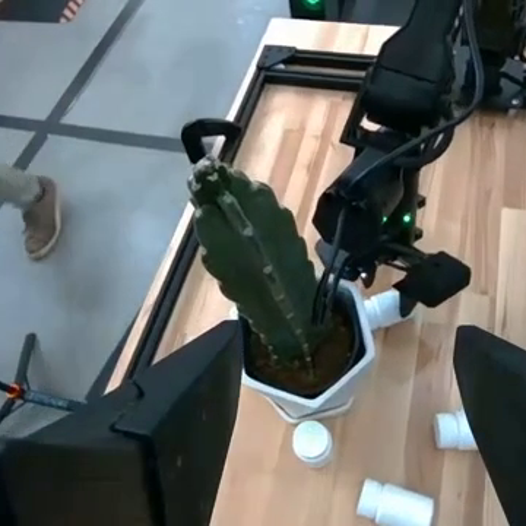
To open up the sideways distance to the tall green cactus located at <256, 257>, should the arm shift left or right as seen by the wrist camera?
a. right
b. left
a
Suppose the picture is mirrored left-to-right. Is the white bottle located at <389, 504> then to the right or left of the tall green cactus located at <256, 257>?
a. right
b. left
b
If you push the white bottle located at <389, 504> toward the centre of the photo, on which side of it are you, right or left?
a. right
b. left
a
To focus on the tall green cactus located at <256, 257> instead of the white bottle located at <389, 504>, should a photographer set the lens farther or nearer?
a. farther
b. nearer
b
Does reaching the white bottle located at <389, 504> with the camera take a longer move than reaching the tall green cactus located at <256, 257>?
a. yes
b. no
a
